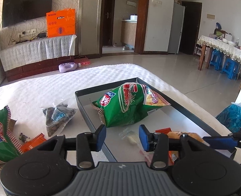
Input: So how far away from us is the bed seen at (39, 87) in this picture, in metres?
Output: 0.349 m
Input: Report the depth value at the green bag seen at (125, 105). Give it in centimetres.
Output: 19.9 cm
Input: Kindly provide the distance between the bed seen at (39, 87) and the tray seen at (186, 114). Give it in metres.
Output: 0.425 m
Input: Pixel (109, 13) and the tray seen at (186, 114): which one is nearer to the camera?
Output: the tray seen at (186, 114)
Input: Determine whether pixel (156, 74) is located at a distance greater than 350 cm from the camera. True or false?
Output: false
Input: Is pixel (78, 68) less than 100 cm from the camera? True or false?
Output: false
